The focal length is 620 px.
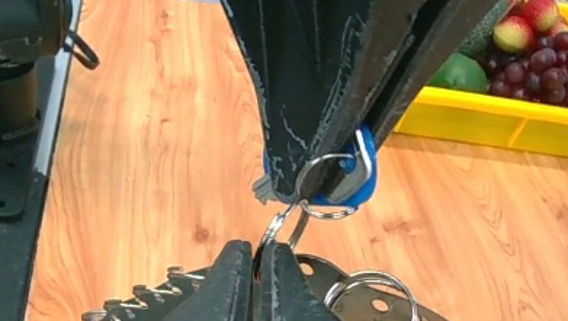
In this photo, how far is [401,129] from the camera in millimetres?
617

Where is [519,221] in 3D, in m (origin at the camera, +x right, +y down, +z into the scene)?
(0.213, 0.056, 0.573)

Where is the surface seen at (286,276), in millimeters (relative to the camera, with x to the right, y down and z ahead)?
(0, 22, 119)

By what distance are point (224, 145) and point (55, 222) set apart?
165 mm

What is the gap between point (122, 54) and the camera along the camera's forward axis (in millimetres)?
608

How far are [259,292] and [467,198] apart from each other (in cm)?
49.4

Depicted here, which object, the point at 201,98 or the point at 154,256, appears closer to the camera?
the point at 154,256

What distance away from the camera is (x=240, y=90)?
0.611 meters

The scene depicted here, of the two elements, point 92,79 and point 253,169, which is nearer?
point 253,169

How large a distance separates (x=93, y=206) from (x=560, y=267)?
39.2cm

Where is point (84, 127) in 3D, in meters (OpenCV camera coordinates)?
(-0.168, -0.028, 0.519)

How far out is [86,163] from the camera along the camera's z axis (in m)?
0.489

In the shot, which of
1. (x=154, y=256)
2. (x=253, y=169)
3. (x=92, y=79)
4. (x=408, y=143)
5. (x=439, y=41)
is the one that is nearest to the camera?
(x=439, y=41)

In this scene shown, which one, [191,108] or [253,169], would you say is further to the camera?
[191,108]

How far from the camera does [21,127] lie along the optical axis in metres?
0.472

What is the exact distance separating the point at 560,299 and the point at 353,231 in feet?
0.583

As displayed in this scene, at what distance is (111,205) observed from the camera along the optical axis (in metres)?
0.464

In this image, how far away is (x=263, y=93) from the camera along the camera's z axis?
0.154 metres

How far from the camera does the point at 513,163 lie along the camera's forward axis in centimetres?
63.7

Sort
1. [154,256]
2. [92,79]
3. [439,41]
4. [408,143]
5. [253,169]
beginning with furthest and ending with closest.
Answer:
[408,143] → [92,79] → [253,169] → [154,256] → [439,41]

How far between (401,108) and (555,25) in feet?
1.988

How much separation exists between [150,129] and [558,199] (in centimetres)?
39.4

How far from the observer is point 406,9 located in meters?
0.113
